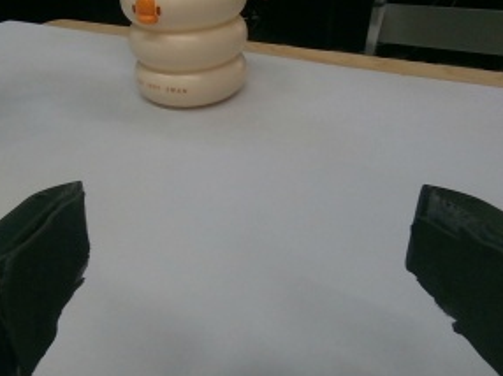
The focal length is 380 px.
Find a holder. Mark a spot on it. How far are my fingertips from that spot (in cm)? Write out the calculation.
Where the fingertips would meet: at (239, 204), depth ~ 11.2 cm
Holder: at (185, 44), depth ~ 29.4 cm
Forward = object depth - fingertip depth = 29.4 - 11.2 = 18.2 cm
Right of the fingertips ~ -2.7 cm
Down from the fingertips ~ -11.2 cm
Distance = sqrt(forward**2 + right**2 + down**2) = sqrt(18.2**2 + (-2.7)**2 + (-11.2)**2) = 21.5 cm
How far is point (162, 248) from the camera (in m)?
0.20
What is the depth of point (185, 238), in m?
0.21
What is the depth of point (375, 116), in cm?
30.1
